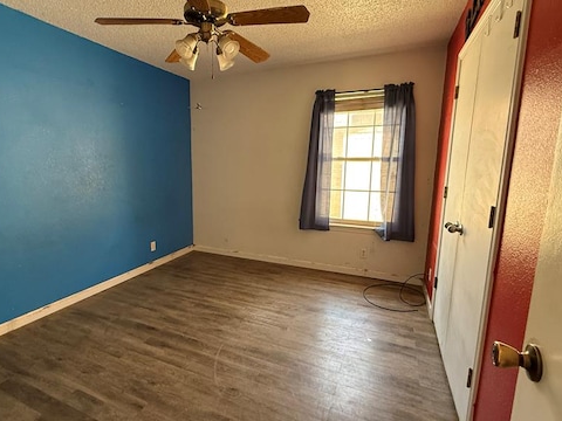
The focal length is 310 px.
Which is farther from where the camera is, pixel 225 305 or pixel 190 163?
pixel 190 163

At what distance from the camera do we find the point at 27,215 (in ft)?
7.69

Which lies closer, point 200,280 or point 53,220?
point 53,220

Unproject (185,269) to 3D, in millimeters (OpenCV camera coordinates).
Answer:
(-1219, 746, 3755)

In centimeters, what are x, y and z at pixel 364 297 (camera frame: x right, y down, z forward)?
(81, 88, 319)

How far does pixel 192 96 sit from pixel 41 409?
380cm

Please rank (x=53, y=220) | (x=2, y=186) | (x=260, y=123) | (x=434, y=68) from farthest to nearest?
(x=260, y=123) > (x=434, y=68) > (x=53, y=220) > (x=2, y=186)

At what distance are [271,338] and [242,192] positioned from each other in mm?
2255

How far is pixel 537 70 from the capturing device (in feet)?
3.84

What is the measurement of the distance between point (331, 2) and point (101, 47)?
7.30 ft

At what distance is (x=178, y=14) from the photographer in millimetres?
2309

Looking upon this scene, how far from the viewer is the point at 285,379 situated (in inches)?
76.2

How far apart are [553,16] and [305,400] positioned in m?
1.99

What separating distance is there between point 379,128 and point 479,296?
2.42 metres

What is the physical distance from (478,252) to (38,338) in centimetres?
299

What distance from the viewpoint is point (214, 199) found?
438 cm

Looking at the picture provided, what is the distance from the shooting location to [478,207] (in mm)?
1679

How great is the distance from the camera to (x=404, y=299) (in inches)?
125

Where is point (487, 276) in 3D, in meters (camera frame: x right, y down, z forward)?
(0.89, 0.29, 1.45)

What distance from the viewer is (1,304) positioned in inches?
86.6

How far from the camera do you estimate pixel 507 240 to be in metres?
1.32

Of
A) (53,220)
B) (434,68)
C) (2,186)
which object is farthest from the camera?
(434,68)
